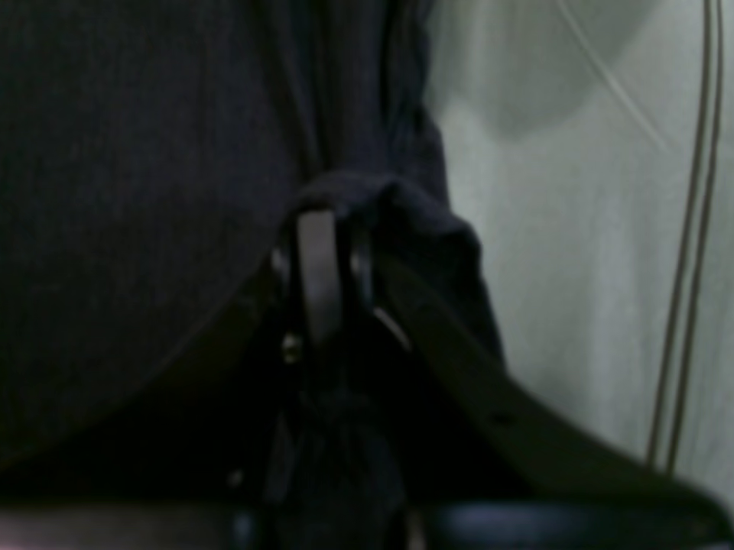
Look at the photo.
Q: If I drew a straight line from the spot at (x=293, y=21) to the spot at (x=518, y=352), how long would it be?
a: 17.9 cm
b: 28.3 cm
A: a
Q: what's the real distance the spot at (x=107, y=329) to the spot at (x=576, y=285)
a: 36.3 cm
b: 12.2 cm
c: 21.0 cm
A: c
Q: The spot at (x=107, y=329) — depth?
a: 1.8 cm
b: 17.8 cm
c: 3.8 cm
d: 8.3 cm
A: b
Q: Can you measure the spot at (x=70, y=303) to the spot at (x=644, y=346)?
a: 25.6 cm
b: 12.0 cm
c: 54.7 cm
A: a
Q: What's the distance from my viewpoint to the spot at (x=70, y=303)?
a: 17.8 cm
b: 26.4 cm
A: a
